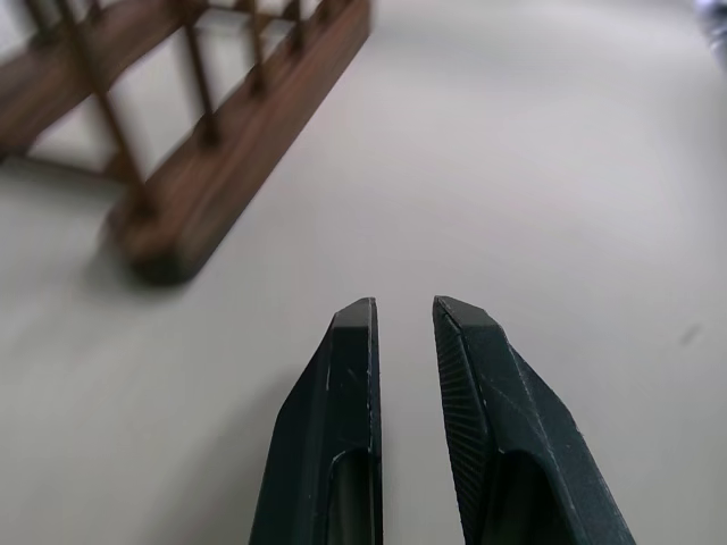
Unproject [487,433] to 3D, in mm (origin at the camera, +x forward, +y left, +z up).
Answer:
(61, -17, -22)

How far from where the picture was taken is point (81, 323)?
0.414 ft

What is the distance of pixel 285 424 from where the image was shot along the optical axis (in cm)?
6.6

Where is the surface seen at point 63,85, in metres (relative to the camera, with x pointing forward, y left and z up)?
(0.183, 0.124, 0.078)

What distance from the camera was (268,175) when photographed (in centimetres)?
17.0

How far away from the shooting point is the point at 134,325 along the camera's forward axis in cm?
12.6

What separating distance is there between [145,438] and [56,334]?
1.72 inches

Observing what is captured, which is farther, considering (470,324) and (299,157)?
(299,157)

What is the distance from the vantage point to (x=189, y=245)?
129mm

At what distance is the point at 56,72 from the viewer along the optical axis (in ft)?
0.603

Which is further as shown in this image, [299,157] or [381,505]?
[299,157]

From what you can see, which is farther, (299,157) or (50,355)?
(299,157)

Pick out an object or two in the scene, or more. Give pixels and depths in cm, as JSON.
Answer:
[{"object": "rack", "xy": [217, 159], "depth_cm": 14.6}]

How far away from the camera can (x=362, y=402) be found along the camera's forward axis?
65mm

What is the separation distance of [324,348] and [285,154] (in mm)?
123

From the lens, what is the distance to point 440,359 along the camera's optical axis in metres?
0.086

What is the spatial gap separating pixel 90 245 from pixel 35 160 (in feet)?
0.149

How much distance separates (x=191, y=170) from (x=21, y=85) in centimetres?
9.8
